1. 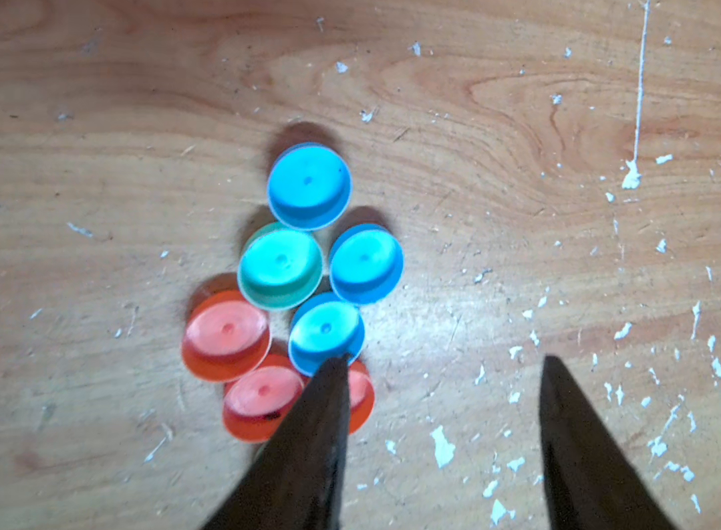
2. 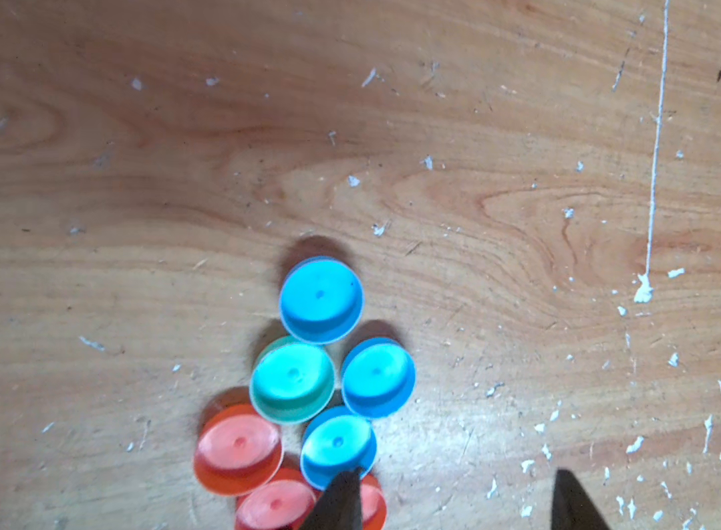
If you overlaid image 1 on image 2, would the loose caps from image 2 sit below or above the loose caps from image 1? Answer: below
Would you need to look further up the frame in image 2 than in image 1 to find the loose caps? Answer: no
